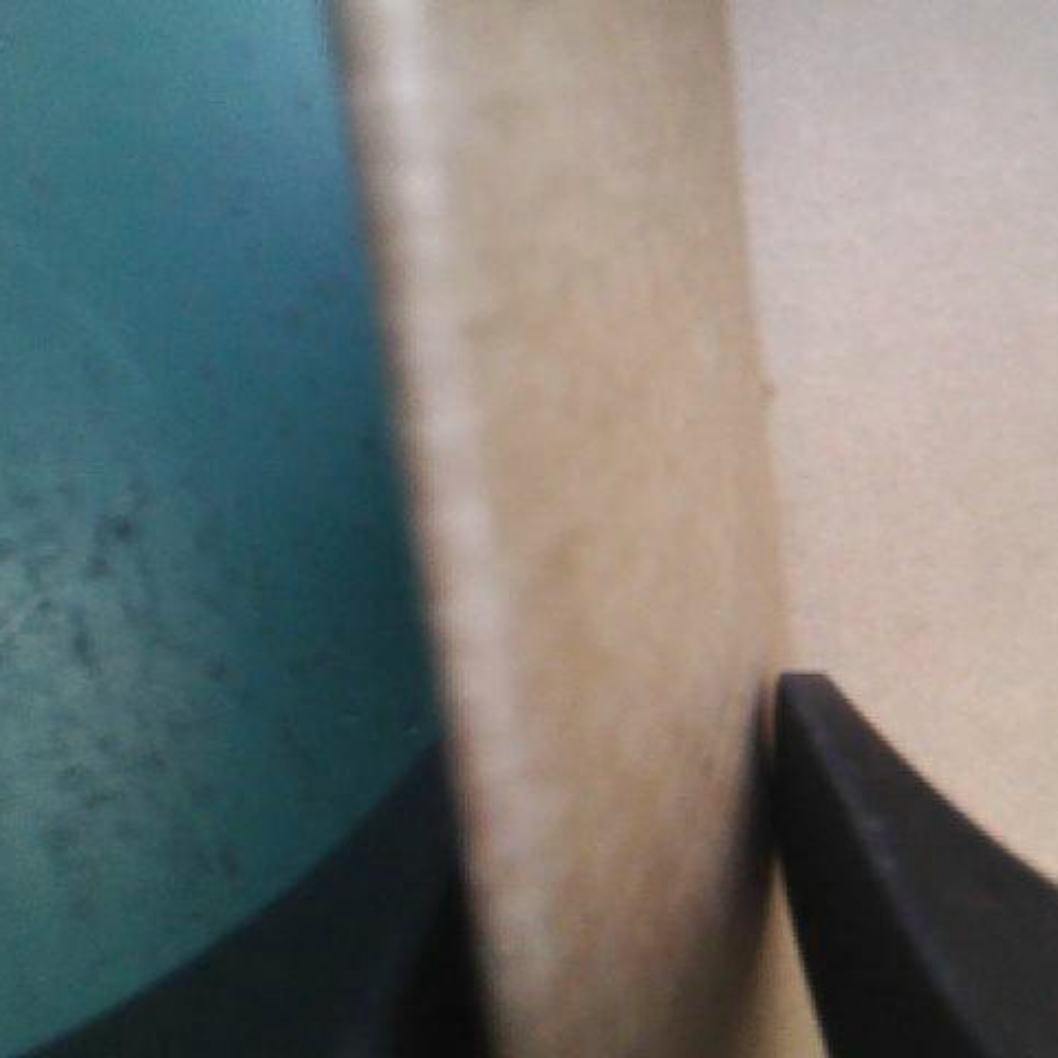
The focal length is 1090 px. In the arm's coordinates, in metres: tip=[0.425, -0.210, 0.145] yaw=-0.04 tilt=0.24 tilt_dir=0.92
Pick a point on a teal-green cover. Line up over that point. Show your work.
Teal-green cover: at (146, 441)
Spot straight below the gripper: (597, 599)
Error right in the image: about -0.070 m
Error up in the image: about 0.029 m
Image right, in the arm's axes = (cos(yaw), sin(yaw)) = (cos(-0.04), sin(-0.04)) = (0.999, -0.040)
Image up, in the arm's axes = (-sin(yaw), cos(yaw)) = (0.040, 0.999)
Move = error right * image right + error up * image up = -0.070 * (0.999, -0.040) + 0.029 * (0.040, 0.999) = (-0.069, 0.032) m
Target = tip + move = (0.425, -0.210) + (-0.069, 0.032) = (0.356, -0.178) m
Distance to move = sqrt((-0.069)^2 + 0.032^2) = 0.076 m
Lined up to begin with (within 0.02 m)? 0.076 >= 0.02, so no
